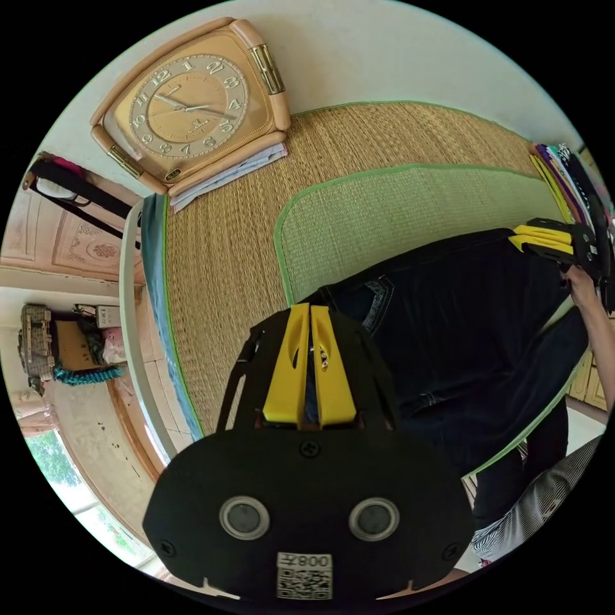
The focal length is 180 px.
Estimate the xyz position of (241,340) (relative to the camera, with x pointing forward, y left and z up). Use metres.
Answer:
(0.408, 0.163, -0.065)

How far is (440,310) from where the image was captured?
31.6 centimetres

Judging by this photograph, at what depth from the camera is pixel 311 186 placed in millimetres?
375

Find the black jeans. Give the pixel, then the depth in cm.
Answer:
(462,321), 30.6 cm

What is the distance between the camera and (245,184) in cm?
40.7

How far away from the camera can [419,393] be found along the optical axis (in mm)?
312

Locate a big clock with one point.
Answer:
[192,106]

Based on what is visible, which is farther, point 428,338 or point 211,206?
point 211,206

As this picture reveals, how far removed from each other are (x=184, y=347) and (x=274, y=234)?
39.7cm

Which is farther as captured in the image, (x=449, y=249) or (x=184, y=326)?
(x=184, y=326)

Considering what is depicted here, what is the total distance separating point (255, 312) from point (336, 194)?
334 millimetres

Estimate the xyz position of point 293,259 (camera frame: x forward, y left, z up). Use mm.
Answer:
(385, 37, 119)

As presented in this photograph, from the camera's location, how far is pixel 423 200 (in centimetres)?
33.2

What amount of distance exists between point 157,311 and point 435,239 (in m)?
0.809

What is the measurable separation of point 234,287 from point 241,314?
6.8 cm

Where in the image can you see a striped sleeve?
(544, 507)

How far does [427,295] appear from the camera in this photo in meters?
0.320

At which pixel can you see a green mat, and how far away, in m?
[396, 212], 0.345 m

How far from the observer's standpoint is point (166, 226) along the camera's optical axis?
44.6 cm

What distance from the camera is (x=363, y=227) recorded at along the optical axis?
359mm
